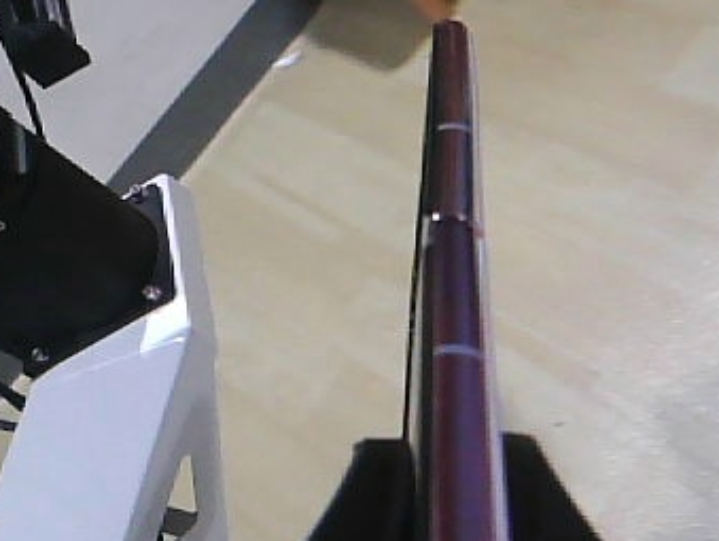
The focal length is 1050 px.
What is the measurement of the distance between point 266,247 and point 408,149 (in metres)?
0.26

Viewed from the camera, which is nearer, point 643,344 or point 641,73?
point 643,344

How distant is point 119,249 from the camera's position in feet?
1.91

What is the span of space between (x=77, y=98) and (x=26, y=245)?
111.7 cm

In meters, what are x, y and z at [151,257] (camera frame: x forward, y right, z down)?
(0.608, -0.117, -0.007)

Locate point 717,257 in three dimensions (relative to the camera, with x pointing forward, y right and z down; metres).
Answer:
(1.221, 0.427, -0.015)

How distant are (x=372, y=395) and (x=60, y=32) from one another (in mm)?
1036

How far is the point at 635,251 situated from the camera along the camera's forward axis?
50.39 inches

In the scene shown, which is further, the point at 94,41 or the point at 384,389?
the point at 94,41

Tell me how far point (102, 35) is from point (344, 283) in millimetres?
513

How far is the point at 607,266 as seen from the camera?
1.29 m

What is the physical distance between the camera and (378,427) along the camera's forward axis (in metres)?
1.34

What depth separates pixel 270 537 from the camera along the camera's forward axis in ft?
4.41

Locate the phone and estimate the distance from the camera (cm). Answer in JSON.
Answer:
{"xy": [459, 308], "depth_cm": 12.1}

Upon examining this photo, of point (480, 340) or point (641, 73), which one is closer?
point (480, 340)

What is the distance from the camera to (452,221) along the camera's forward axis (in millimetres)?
138

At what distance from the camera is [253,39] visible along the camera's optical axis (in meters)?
1.74

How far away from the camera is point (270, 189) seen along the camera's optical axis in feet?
5.40
